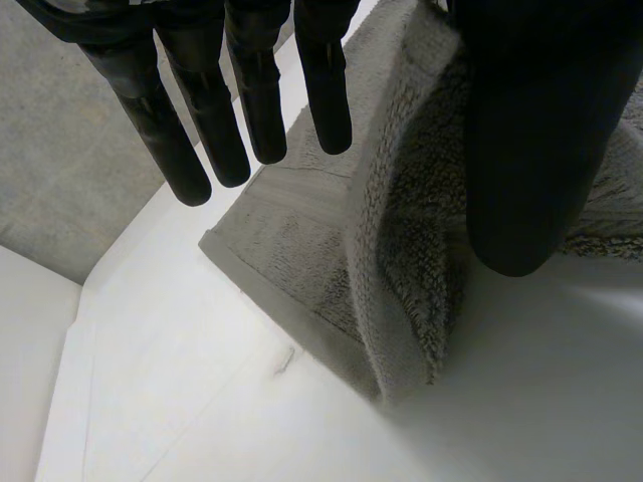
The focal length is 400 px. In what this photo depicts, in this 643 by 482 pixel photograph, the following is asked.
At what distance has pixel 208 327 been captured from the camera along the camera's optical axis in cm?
28.4

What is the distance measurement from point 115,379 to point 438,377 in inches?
12.19

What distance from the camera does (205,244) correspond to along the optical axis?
0.373 m

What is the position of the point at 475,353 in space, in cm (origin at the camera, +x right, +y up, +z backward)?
(5.5, -4.0, -14.1)

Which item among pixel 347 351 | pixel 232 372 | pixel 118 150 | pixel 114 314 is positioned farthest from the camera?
pixel 118 150

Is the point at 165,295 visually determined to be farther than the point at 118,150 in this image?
No

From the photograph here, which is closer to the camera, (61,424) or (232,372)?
(232,372)

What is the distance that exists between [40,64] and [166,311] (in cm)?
47.2

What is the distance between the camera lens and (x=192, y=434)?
8.85 inches

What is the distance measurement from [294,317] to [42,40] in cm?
60.8

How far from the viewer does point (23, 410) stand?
1.311ft

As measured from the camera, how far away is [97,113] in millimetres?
618

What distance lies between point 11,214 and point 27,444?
1.316 ft

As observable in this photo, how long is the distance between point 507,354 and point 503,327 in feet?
0.033

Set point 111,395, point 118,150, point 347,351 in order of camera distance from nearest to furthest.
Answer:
point 347,351 < point 111,395 < point 118,150

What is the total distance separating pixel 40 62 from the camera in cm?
56.6

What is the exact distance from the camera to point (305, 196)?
0.296m

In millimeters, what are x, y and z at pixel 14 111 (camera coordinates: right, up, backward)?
(-452, 195, -574)

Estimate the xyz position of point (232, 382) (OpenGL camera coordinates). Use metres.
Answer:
(-0.052, -0.080, -0.228)

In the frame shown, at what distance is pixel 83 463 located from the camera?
0.294 metres

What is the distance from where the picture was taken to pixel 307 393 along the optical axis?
0.184m

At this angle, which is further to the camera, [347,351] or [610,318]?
[347,351]

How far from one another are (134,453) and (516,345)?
24.6 centimetres
